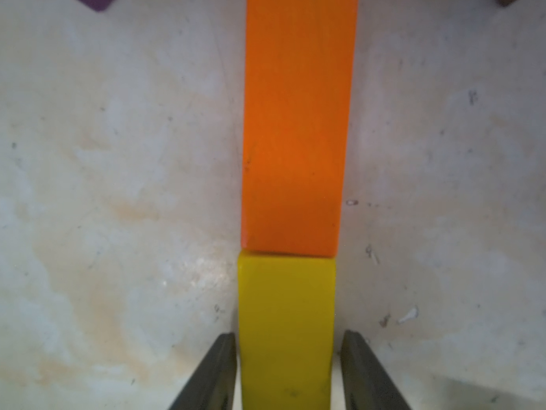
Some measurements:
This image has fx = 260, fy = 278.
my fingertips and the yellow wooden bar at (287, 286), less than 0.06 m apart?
yes
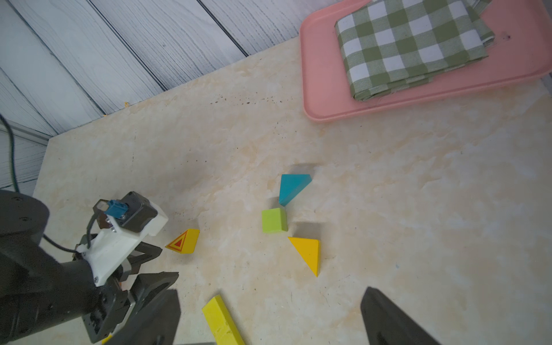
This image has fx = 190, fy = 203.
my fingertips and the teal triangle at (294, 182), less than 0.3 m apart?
yes
